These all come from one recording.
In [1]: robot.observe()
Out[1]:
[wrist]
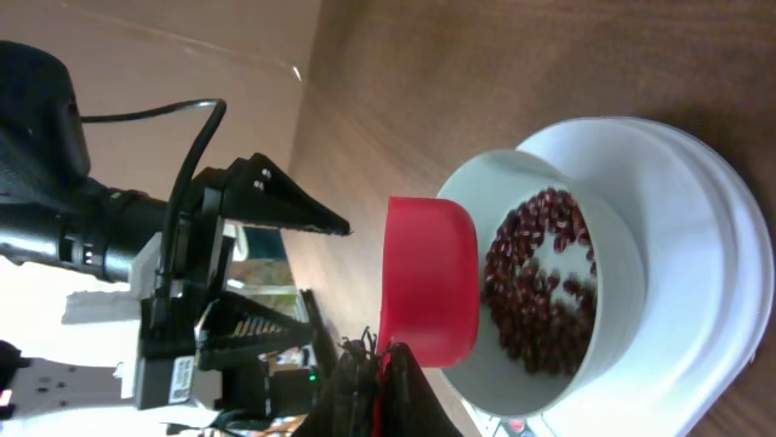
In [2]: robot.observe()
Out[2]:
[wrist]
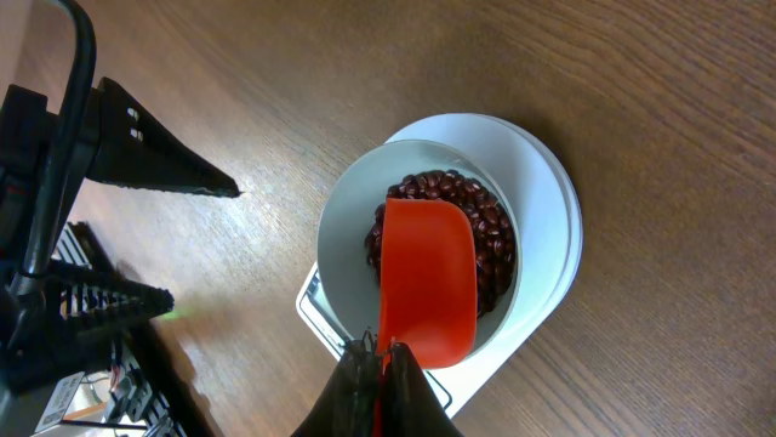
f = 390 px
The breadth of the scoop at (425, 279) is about 29 mm.
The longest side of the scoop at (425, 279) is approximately 51 mm.
